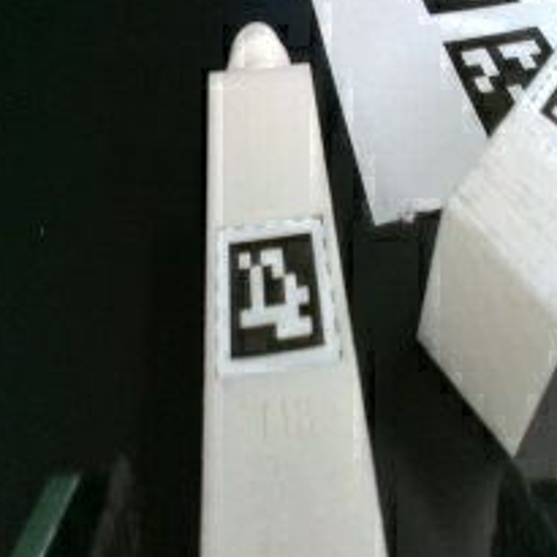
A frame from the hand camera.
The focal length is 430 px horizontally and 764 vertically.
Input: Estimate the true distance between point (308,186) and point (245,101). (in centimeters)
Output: 2.8 cm.
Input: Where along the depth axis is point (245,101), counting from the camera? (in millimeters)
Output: 124 mm.
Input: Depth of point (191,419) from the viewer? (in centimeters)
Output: 11.7 cm.
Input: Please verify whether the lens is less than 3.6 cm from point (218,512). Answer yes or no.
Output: No.
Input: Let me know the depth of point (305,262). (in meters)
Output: 0.097 m.
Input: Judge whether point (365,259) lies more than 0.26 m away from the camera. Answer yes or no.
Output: No.
